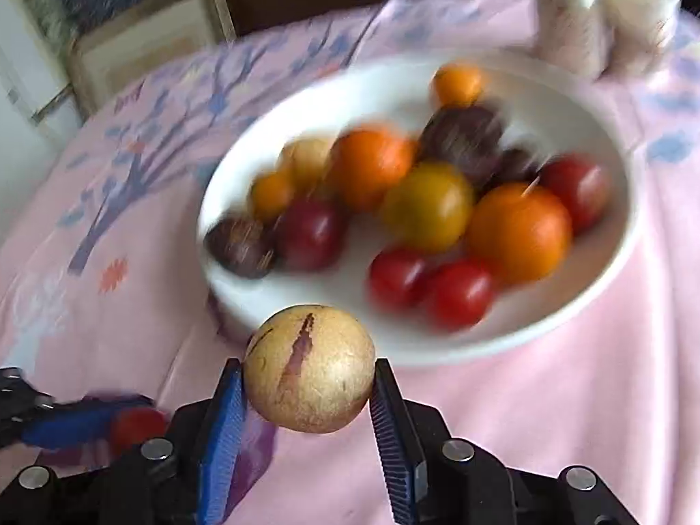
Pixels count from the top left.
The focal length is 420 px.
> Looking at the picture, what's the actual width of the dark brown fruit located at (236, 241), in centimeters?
3.8
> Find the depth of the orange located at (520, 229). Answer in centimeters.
15.6
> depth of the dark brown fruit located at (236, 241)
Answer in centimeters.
21.0
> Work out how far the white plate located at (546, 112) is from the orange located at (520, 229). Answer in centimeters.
13.7
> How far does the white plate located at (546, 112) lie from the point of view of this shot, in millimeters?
234
